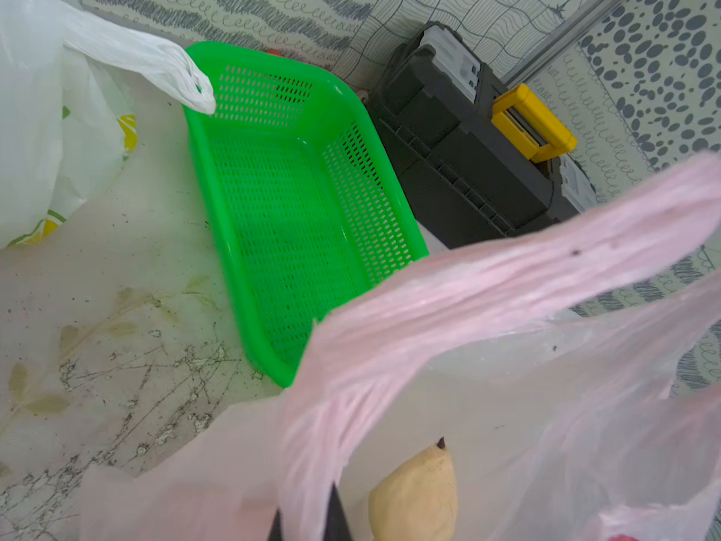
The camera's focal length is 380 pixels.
What distance is the surface at (54, 336) from the camera at? No need to be exact. Roughly 29 cm.
The surface at (27, 41): how much farther than the surface at (305, 485)? No need to be exact. Roughly 12 cm.
Find the distance between the surface at (718, 536) and the camera. No need to be exact. Roughly 65 cm.
Could you work out the distance between the surface at (54, 336) and the surface at (305, 485)? No need to be exact. Roughly 33 cm.
In terms of depth, which comes first from the camera: the surface at (71, 418) or the surface at (661, 230)? The surface at (661, 230).
how far away is the surface at (453, 53) from the camera in this shot
No need to be exact. Roughly 58 cm.
dist the surface at (718, 536) to the surface at (71, 418)? No need to be exact. Roughly 88 cm.
